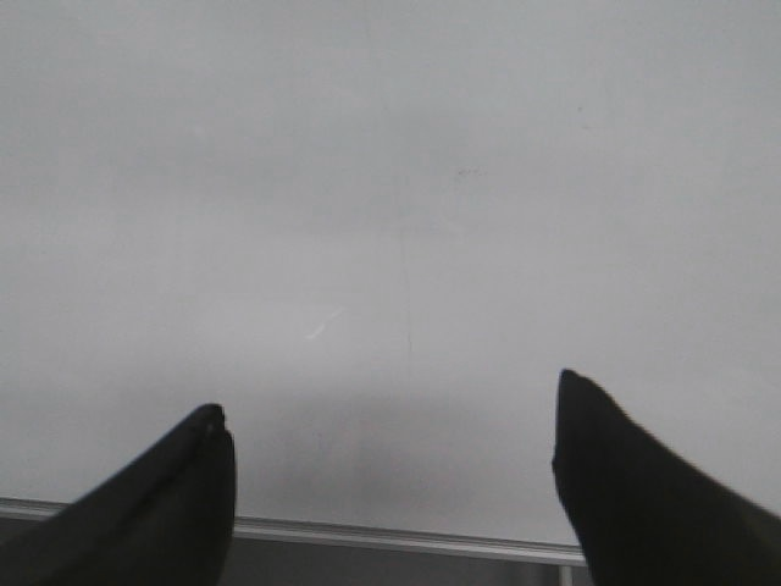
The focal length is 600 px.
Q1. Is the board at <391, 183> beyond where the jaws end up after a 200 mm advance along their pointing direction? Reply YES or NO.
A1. NO.

